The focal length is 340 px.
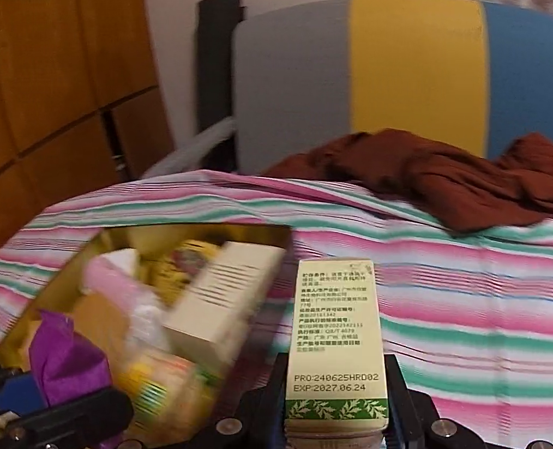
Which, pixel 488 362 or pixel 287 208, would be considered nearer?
pixel 488 362

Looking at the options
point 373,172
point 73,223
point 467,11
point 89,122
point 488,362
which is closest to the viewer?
point 488,362

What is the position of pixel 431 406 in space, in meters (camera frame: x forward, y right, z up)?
(0.073, 0.041, -0.049)

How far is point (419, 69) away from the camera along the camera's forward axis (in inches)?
30.68

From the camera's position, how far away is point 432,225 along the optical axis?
341mm

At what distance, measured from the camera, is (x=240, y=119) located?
1.04 meters

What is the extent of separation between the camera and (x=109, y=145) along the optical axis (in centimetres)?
115.4

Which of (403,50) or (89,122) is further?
(89,122)

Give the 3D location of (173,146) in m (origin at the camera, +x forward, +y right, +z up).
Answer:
(1.535, -0.498, 0.379)

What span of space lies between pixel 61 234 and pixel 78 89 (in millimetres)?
701

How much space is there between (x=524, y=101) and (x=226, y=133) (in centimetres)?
87.4

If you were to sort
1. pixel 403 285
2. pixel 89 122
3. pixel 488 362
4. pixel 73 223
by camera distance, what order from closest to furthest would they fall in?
pixel 488 362 → pixel 403 285 → pixel 73 223 → pixel 89 122

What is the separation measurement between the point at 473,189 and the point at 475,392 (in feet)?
0.79

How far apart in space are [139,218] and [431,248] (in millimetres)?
433

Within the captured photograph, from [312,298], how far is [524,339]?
0.670ft

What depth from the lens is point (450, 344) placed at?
21.2 cm

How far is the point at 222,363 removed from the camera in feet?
0.68

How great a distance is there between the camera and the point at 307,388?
8.9 cm

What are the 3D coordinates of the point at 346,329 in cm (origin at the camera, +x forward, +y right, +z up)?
(10.4, 2.2, -3.4)

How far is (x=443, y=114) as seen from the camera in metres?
0.79

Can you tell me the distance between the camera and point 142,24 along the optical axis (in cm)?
119.4

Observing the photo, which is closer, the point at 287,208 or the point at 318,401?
the point at 318,401

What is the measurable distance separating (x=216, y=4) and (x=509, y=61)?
0.96m
